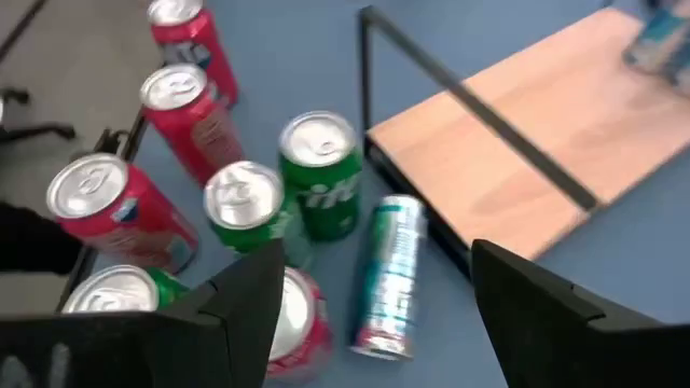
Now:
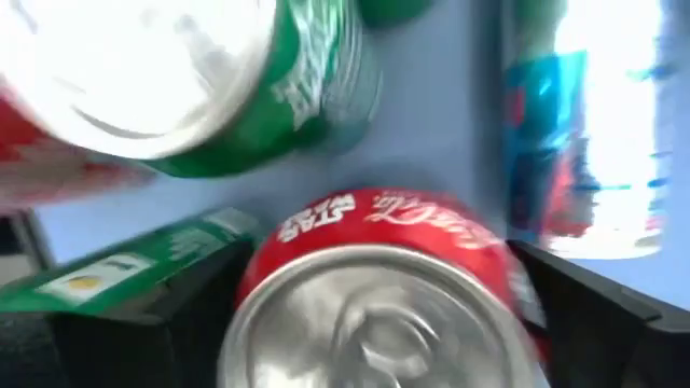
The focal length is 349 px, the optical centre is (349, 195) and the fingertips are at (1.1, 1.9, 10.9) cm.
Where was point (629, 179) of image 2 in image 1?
[395, 315]
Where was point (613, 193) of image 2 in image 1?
[390, 318]
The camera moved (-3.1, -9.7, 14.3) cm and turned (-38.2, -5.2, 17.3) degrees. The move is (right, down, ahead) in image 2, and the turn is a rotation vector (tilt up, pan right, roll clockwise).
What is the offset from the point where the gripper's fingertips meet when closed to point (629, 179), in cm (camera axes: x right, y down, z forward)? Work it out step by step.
Same point in image 1: (395, 315)
Lens distortion: small
Corrected for the turn = (395, 315) rotated by (38.2, 5.2, -17.3) degrees = (427, 51)
Parallax in x = 427 - 629 = -202 px
Pixels from centre = 427 - 349 = 78 px
Depth = (focal length * move right - pixels from centre * move ahead) / parallax = (349 * (-3.1) - 78 * 14.3) / (-202) = (-1081.9 - 1115.4) / (-202) = -2197.3 / (-202) = 10.9 cm
Right of the camera ~ 8.9 cm
Down from the camera ~ -0.5 cm
Offset = (right, down, depth) - fingertips = (8.9, -0.5, 10.9) - (1.1, 1.9, 10.9) = (7.8, -2.4, 0.0) cm
If I closed now, would that point be between the fingertips? no
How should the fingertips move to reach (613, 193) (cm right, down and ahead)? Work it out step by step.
Same point in image 1: (390, 318)
Lens distortion: small
Corrected for the turn = (390, 318) rotated by (38.2, 5.2, -17.3) degrees = (423, 56)
Parallax in x = 423 - 613 = -190 px
Pixels from centre = 423 - 349 = 74 px
Depth = (focal length * move right - pixels from centre * move ahead) / parallax = (349 * (-3.1) - 74 * 14.3) / (-190) = (-1081.9 - 1058.2) / (-190) = -2140.1 / (-190) = 11.3 cm
Right of the camera ~ 8.7 cm
Down from the camera ~ -0.1 cm
Offset = (right, down, depth) - fingertips = (8.7, -0.1, 11.3) - (1.1, 1.9, 10.9) = (7.6, -2.0, 0.4) cm
If I closed now, would that point be between the fingertips? no
